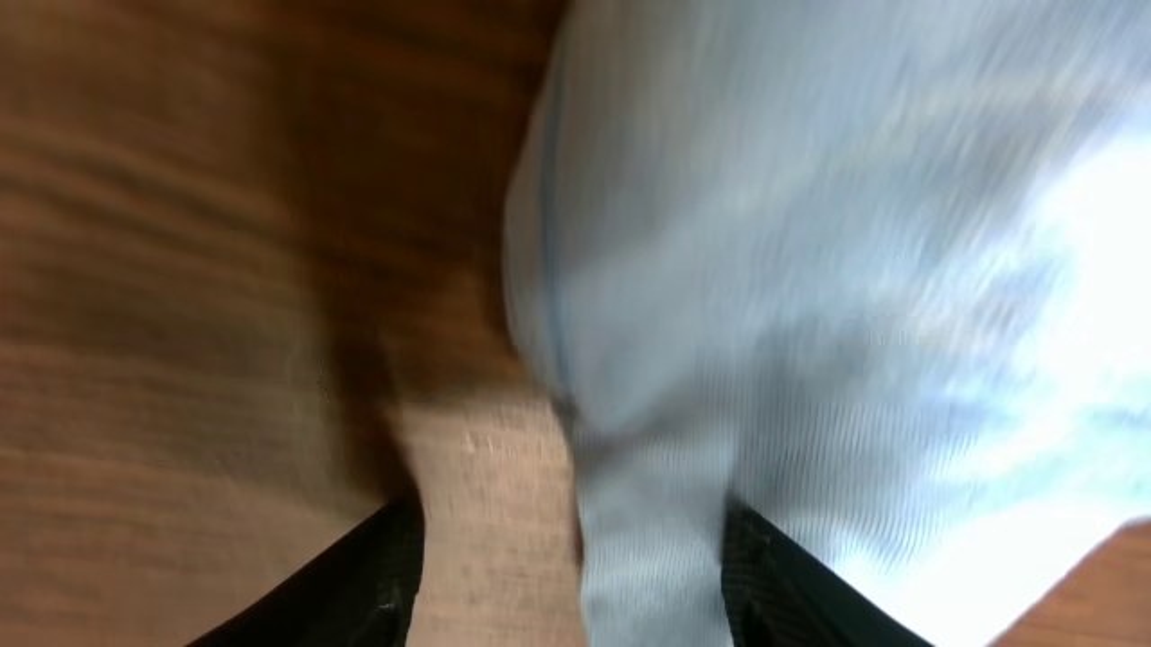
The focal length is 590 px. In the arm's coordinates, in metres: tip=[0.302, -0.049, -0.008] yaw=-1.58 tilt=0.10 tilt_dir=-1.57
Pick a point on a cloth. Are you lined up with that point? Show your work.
Cloth: at (829, 198)
Going straight down, the gripper lands at: (570, 516)
Gap right in the picture ~ 0.034 m
Gap up in the picture ~ 0.054 m
Picture right, in the arm's axes = (cos(yaw), sin(yaw)) = (cos(-1.58), sin(-1.58)) = (-0.009, -1.000)
Picture up, in the arm's axes = (-sin(yaw), cos(yaw)) = (1.000, -0.009)
Move = gap right * picture right + gap up * picture up = 0.034 * (-0.009, -1.000) + 0.054 * (1.000, -0.009) = (0.054, -0.034) m
Goal = tip + move = (0.302, -0.049) + (0.054, -0.034) = (0.356, -0.083) m
Distance to move = sqrt(0.054**2 + (-0.034)**2) = 0.064 m
Lined up (within 0.02 m)? 0.064 >= 0.02, so no
